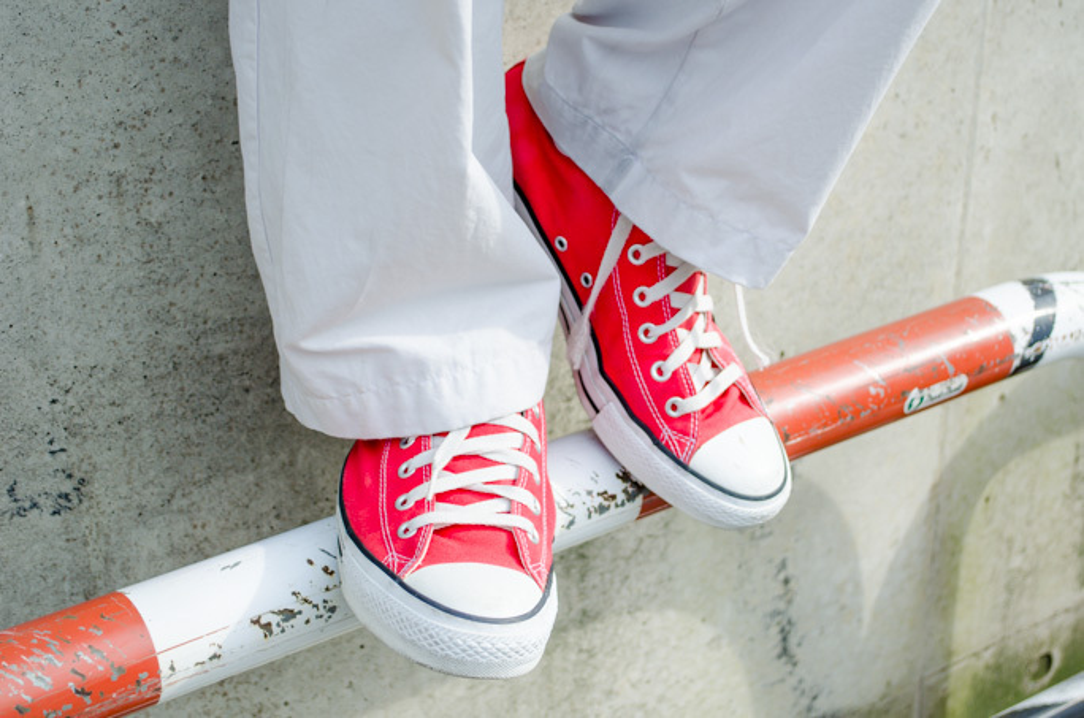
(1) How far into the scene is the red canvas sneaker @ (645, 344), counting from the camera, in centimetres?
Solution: That's 69.5 cm.
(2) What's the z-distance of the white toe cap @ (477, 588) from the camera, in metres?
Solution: Somewhere near 0.614 m.
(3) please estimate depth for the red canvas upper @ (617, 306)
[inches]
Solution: Looks like 27.5 in.
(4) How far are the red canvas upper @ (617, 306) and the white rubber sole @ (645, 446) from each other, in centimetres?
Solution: About 6.6 cm, straight-line.
